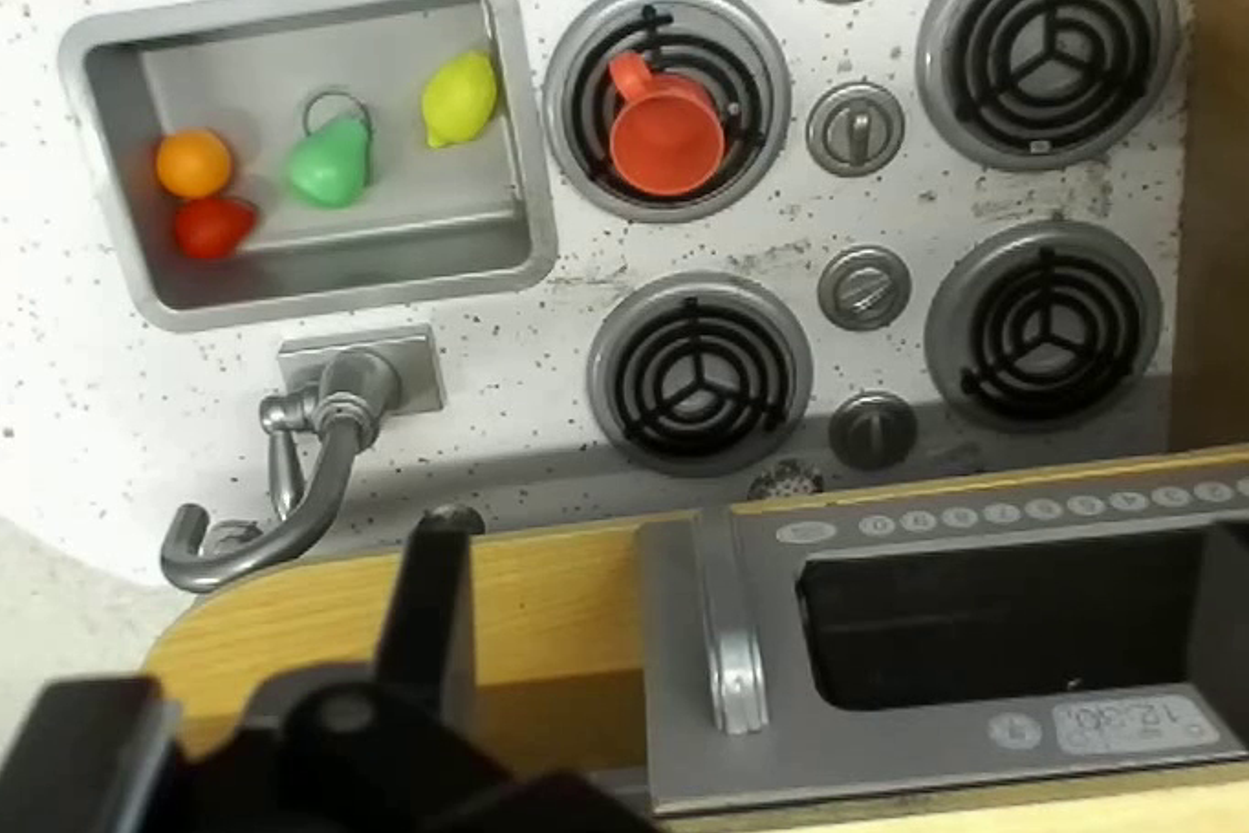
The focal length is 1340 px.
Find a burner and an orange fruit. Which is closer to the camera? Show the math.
Burner: pixel (1050, 19), depth ≈ 69.0 cm
Orange fruit: pixel (196, 160), depth ≈ 76.3 cm
Comparison: 69.0 < 76.3
Closer to the camera: burner
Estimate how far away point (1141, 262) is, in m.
0.755
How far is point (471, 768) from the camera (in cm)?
10.4
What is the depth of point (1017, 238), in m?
0.750
